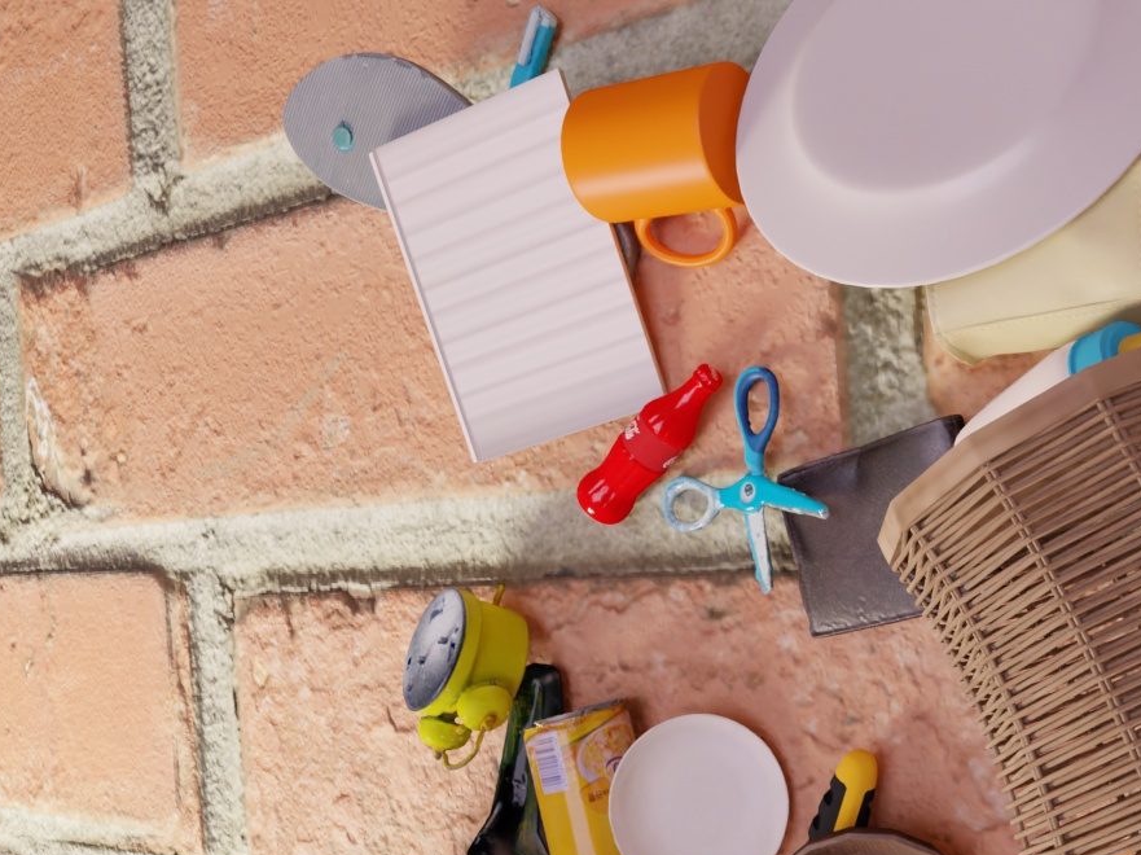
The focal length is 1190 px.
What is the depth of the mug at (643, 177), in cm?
68.8
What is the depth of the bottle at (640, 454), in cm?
71.7
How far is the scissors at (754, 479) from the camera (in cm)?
68.3
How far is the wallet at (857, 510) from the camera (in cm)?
64.3
